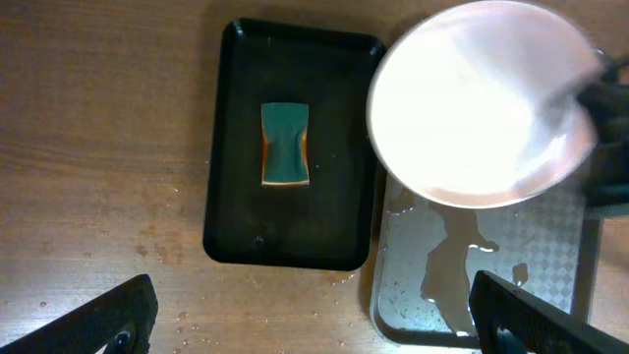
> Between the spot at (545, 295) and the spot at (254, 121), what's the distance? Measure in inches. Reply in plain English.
18.0 inches
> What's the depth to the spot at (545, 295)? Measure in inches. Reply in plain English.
Its depth is about 17.1 inches.
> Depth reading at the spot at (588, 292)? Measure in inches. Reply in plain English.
I'd estimate 17.2 inches.
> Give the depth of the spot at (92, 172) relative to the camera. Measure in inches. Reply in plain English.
Roughly 14.7 inches from the viewpoint.
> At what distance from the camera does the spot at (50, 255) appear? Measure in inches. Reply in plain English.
Close to 14.5 inches.
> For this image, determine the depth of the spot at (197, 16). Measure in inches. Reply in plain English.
Somewhere near 15.1 inches.
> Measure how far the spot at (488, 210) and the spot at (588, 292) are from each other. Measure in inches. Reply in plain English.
The distance is about 7.3 inches.
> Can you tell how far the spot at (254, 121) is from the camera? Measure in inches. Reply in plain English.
Approximately 15.4 inches.
